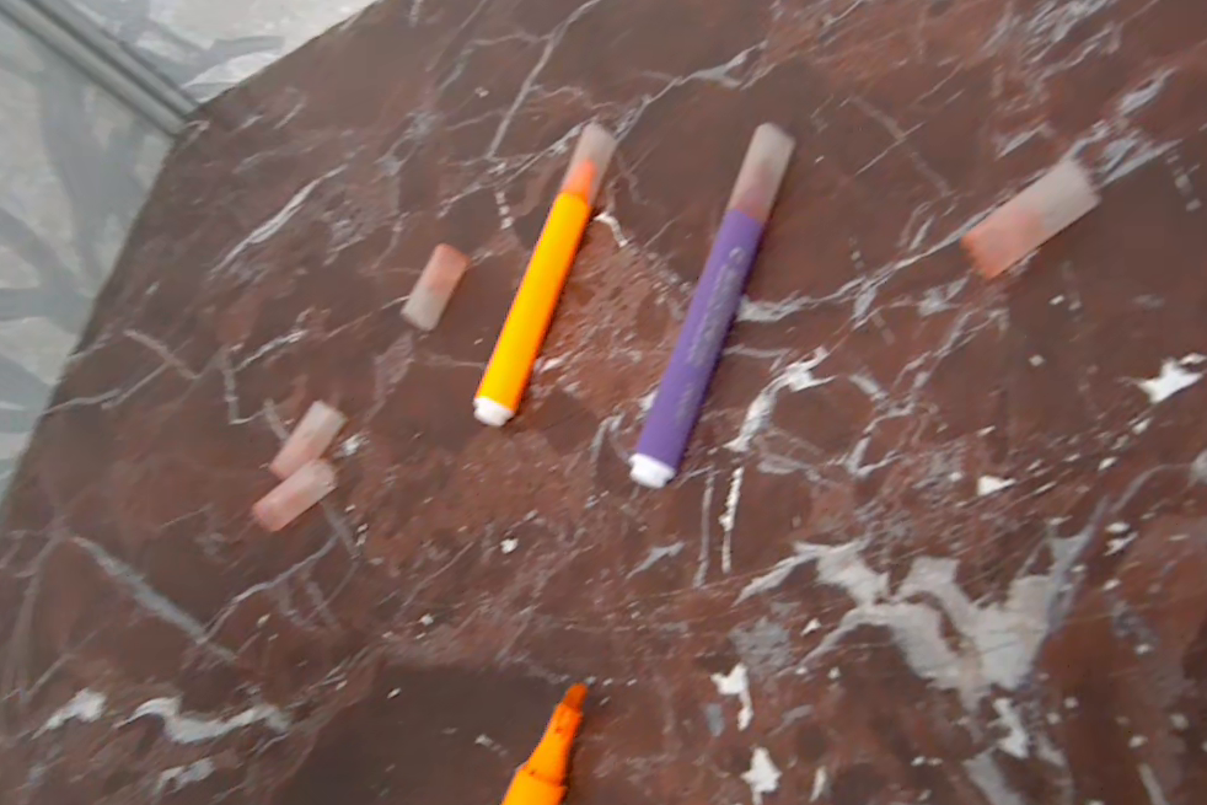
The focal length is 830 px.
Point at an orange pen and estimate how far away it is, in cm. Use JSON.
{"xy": [570, 212], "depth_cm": 35.7}
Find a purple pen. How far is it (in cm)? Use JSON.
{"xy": [767, 155], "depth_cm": 30.9}
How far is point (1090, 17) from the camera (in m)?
0.274
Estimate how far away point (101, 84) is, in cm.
71.8
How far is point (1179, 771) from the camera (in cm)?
17.6
